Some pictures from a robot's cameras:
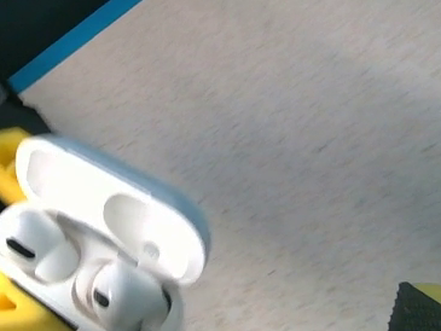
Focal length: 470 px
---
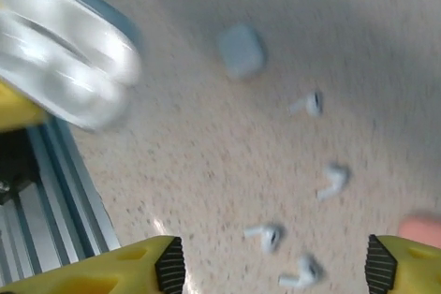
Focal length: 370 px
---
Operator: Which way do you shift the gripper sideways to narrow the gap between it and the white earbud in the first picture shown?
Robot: left
